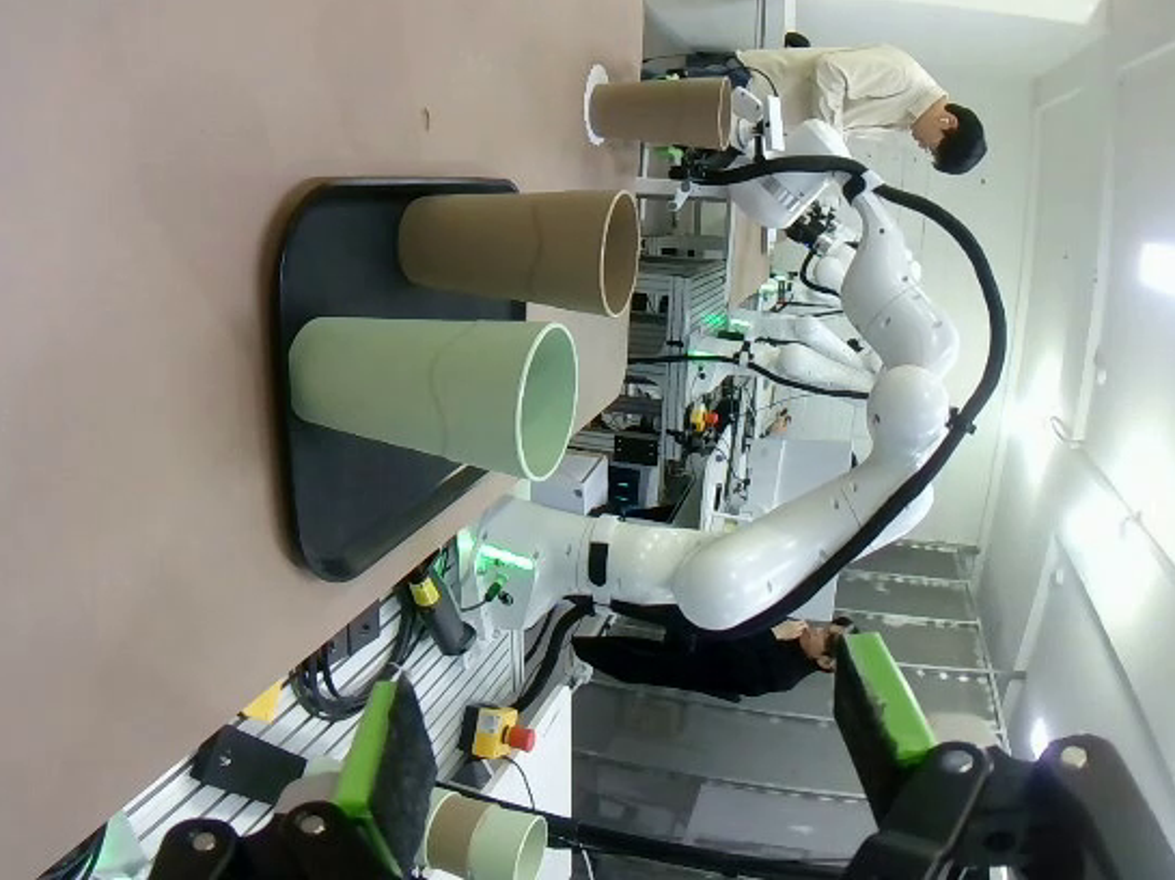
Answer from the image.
Operator: the pale mint-green matte tapered tumbler how wide
Report lengths in centimeters. Roughly is fine. Say it as you would aloud.
Robot: seven centimetres
Operator: So which is further, the pale mint-green matte tapered tumbler or the brown cup at pixel 555,249?
Robot: the brown cup
Operator: Give an estimate of the overall length of the brown cup at pixel 555,249. Report lengths in centimeters. Roughly is fine. Say it as you would aloud.
Robot: seventeen centimetres
Operator: How long do you think the pale mint-green matte tapered tumbler is in centimeters? Roughly is fine. Say it as you would aloud.
Robot: seventeen centimetres
